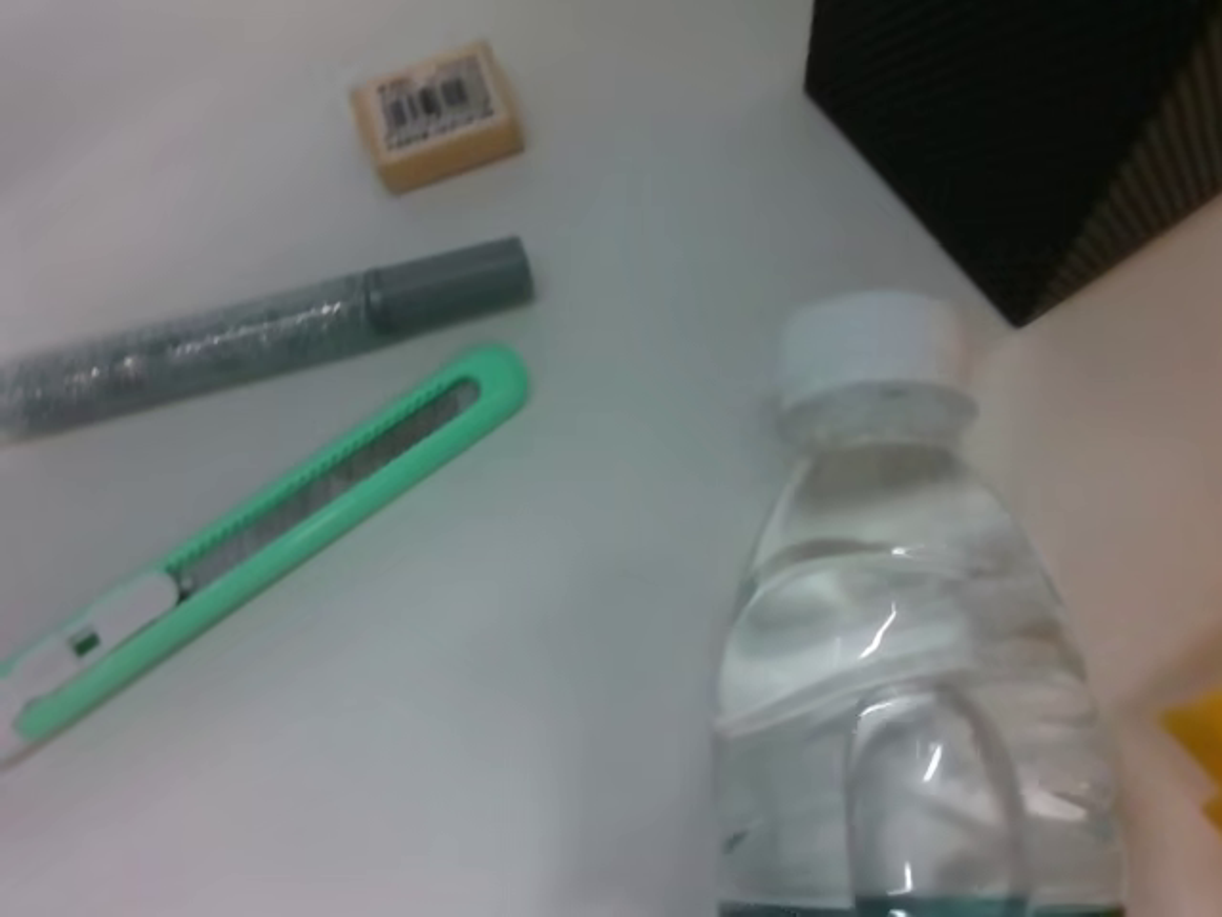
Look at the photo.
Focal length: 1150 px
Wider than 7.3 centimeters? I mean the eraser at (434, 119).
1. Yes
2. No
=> 2
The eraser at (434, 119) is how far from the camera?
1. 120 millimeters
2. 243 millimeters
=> 2
